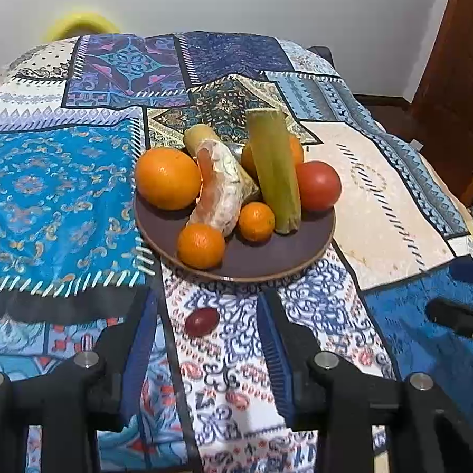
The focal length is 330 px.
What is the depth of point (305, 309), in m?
0.252
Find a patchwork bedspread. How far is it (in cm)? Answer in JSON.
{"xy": [12, 221], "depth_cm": 26.7}
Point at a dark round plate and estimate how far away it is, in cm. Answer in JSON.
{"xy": [247, 262], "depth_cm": 27.2}
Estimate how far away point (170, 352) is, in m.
0.217
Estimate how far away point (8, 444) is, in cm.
5.0
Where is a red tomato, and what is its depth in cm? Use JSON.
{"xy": [320, 186], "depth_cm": 29.2}
